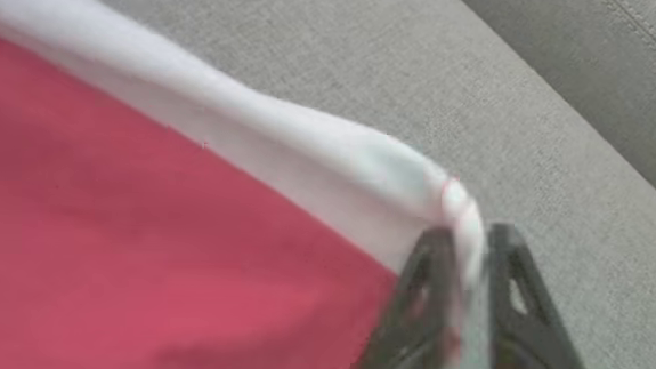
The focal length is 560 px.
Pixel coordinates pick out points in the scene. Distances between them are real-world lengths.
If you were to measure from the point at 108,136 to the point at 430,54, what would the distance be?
12.9 centimetres

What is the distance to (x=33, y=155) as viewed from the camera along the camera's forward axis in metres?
0.160

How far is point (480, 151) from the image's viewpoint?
0.211m

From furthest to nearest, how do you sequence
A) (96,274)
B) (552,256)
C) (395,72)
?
(395,72)
(552,256)
(96,274)

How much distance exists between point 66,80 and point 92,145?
18 millimetres

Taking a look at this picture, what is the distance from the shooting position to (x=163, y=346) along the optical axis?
14.6cm

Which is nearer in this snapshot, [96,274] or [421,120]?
[96,274]

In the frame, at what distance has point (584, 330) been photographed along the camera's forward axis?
18.2 cm

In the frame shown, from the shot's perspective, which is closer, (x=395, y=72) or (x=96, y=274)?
(x=96, y=274)

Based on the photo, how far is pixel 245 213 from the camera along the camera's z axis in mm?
151

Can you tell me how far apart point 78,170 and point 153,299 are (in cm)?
3.8

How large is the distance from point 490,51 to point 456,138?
0.224ft

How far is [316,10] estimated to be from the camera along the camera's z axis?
224 mm

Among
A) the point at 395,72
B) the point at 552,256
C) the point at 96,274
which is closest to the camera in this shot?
the point at 96,274

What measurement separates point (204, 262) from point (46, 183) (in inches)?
1.72

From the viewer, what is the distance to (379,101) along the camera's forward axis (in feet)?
0.685

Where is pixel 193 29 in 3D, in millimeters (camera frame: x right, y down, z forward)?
(-43, -52, 203)

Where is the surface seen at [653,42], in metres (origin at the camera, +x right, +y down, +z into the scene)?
(0.216, -0.097, 0.342)

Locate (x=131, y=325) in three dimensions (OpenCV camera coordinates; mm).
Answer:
(-46, 34, 147)

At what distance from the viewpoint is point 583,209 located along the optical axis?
214mm

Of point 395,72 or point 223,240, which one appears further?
point 395,72

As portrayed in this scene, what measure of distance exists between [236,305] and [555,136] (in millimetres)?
158

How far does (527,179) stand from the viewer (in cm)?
21.1
